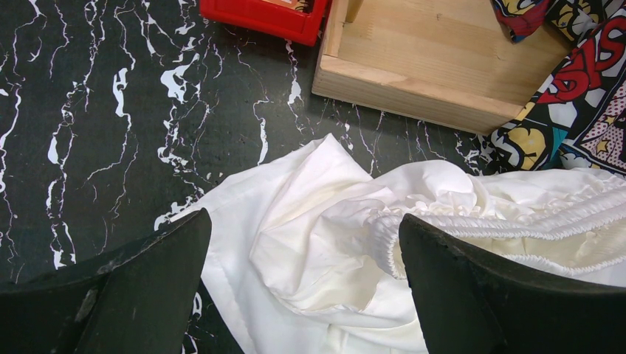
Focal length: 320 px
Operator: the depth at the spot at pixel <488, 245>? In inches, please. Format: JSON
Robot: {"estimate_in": 9.1}
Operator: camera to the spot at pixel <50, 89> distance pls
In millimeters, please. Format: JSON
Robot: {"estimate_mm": 308}
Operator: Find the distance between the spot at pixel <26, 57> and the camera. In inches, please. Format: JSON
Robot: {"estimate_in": 12.2}
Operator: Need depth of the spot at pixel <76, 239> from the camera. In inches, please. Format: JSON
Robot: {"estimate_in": 11.3}
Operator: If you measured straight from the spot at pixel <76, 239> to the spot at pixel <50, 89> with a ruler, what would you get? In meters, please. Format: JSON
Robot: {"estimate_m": 0.149}
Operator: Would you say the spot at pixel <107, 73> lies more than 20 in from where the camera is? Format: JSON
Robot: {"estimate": false}
